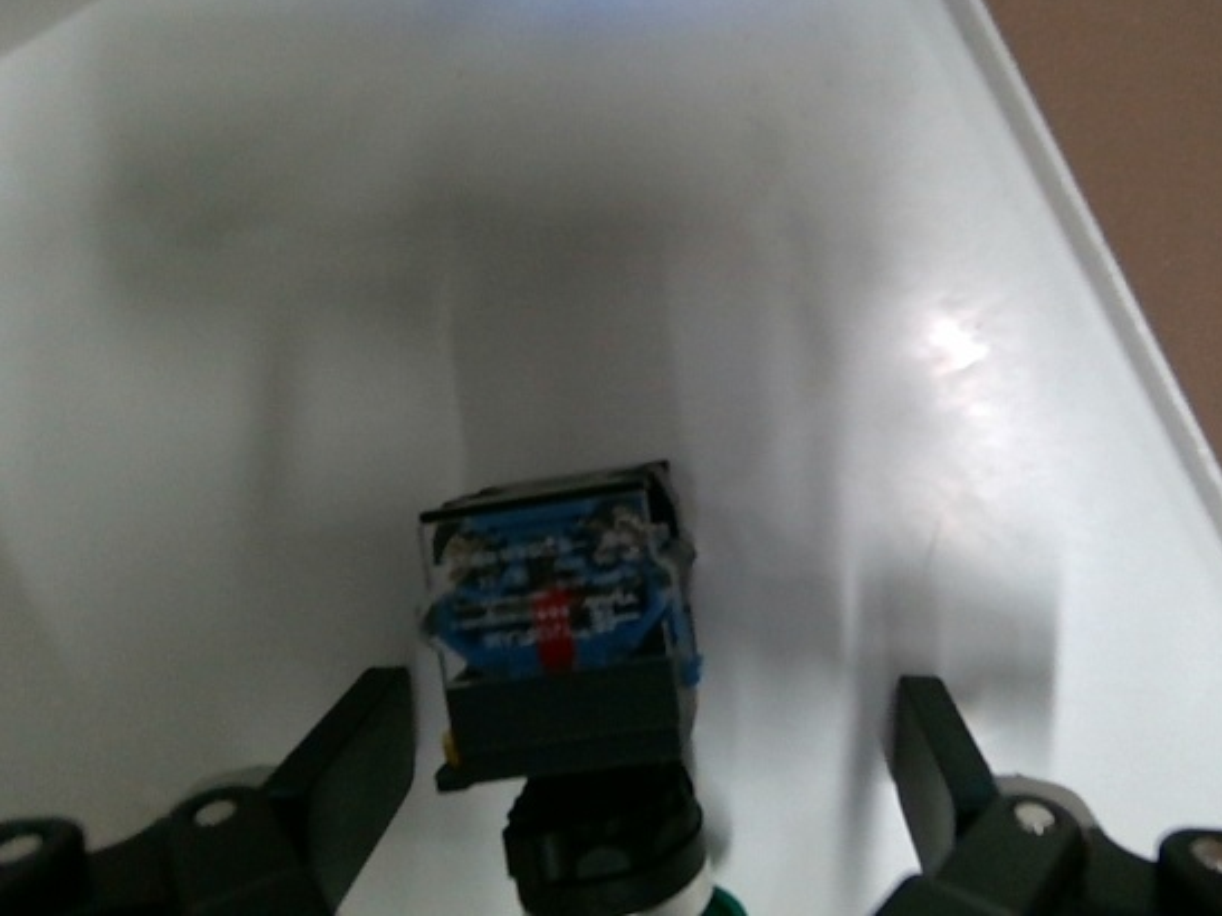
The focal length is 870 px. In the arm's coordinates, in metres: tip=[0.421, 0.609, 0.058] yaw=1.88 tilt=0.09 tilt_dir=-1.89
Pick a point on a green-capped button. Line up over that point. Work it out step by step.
Green-capped button: at (559, 660)
Where the gripper would land: (663, 697)
Gap right in the picture ≈ -0.008 m
Gap up in the picture ≈ 0.025 m
Picture right, in the arm's axes = (cos(yaw), sin(yaw)) = (cos(1.88), sin(1.88)) = (-0.304, 0.953)
Picture up, in the arm's axes = (-sin(yaw), cos(yaw)) = (-0.953, -0.304)
Move = gap right × picture right + gap up × picture up = -0.008 × (-0.304, 0.953) + 0.025 × (-0.953, -0.304) = (-0.021, -0.015) m
New position = tip + move = (0.421, 0.609) + (-0.021, -0.015) = (0.400, 0.594) m
Distance to move = √((-0.021)² + (-0.015)²) = 0.026 m
Lined up to begin with (within 0.02 m)? 0.026 ≥ 0.02, so no
